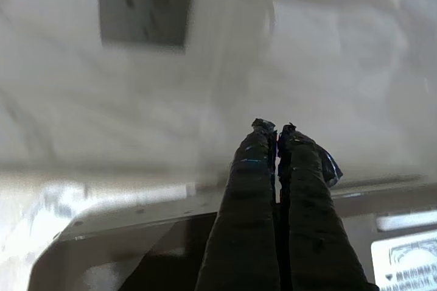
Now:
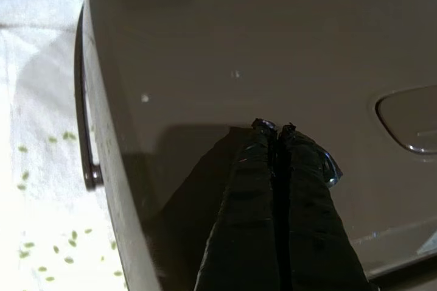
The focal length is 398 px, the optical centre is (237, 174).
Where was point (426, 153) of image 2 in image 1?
out of view
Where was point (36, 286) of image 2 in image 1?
out of view
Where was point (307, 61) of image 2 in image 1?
out of view
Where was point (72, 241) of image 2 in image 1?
out of view
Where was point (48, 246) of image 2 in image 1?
out of view
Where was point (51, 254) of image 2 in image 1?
out of view
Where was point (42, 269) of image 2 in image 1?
out of view
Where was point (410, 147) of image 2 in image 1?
out of view
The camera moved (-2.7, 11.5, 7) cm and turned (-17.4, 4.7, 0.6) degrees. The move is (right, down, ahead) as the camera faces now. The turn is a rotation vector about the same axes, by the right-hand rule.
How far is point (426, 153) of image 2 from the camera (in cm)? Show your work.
Match in image 1: out of view, so can't triangulate
Depth by eye ~ 18.4 cm
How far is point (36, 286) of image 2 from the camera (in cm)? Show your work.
Match in image 1: out of view, so can't triangulate
Depth by eye ~ 34.9 cm
